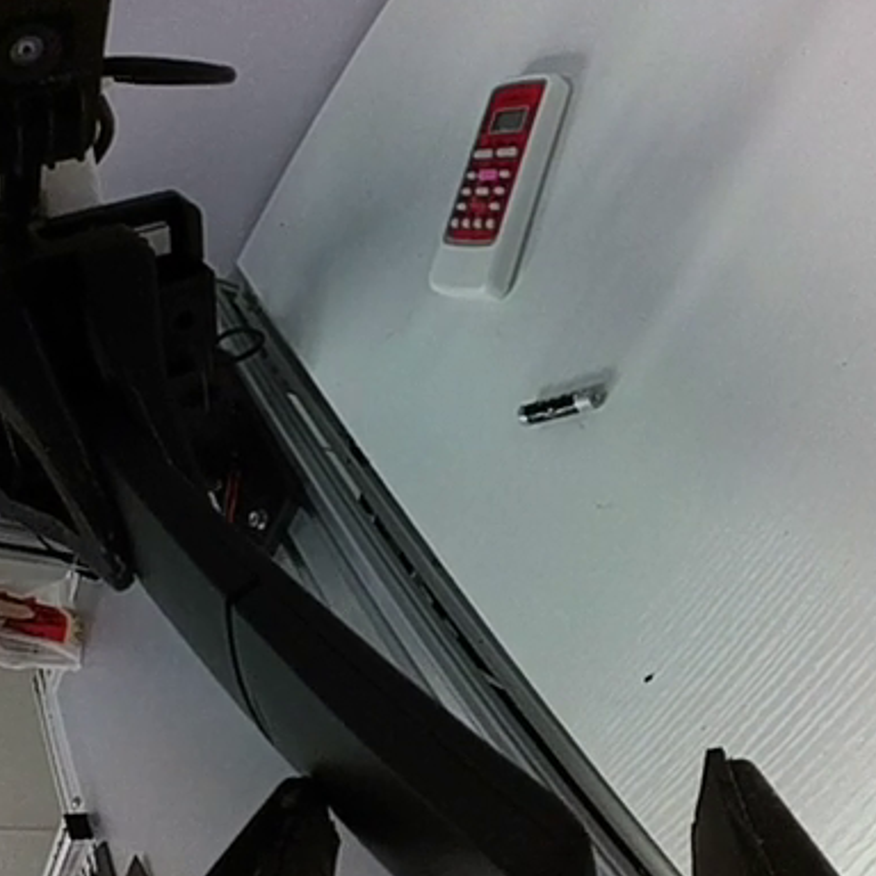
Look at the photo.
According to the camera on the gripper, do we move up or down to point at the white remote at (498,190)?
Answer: up
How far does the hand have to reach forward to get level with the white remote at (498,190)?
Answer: 35.7 cm
